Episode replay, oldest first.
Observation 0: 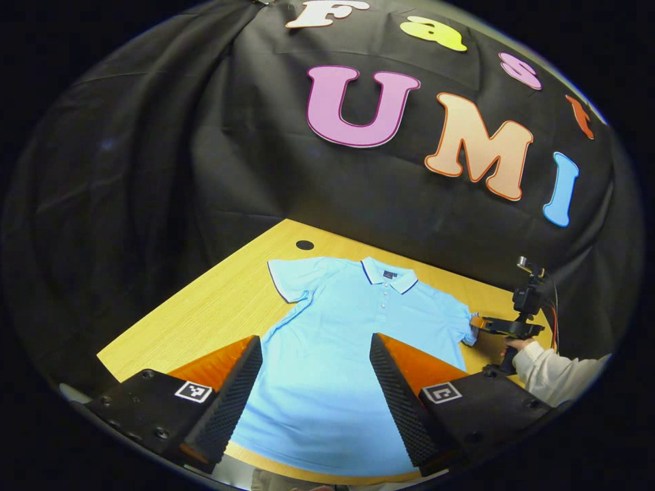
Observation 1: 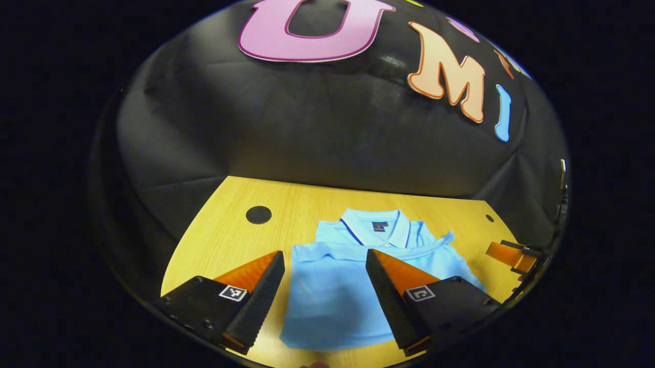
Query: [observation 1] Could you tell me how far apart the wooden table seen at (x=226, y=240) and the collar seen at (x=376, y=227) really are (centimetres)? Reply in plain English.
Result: The segment joining the wooden table seen at (x=226, y=240) and the collar seen at (x=376, y=227) has a length of 29.4 centimeters.
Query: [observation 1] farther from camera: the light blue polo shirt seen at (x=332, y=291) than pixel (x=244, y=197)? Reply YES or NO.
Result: NO
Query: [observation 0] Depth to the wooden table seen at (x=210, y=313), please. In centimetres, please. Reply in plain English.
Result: The z-distance from the camera to the wooden table seen at (x=210, y=313) is 34.9 centimeters.
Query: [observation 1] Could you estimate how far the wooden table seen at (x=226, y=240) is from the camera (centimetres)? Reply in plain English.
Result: Measured from the camera, the wooden table seen at (x=226, y=240) is 23.3 centimeters away.
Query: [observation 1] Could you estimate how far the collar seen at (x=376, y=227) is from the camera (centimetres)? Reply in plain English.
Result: Measured from the camera, the collar seen at (x=376, y=227) is 32.2 centimeters away.
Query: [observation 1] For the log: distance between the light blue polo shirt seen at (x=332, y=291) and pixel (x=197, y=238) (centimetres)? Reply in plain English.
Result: Straight-line distance, the light blue polo shirt seen at (x=332, y=291) to pixel (x=197, y=238): 25.8 centimeters.
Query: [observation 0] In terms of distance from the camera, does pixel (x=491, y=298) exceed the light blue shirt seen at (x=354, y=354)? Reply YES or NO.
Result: YES
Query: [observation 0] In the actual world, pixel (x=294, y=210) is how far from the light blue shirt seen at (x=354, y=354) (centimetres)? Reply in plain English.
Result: Straight-line distance, pixel (x=294, y=210) to the light blue shirt seen at (x=354, y=354): 54.4 centimeters.
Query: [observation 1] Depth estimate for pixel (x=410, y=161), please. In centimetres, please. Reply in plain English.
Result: The range from the camera to pixel (x=410, y=161) is 37.6 centimeters.
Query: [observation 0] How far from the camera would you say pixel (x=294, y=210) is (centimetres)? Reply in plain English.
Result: The camera is separated from pixel (x=294, y=210) by 72.2 centimeters.
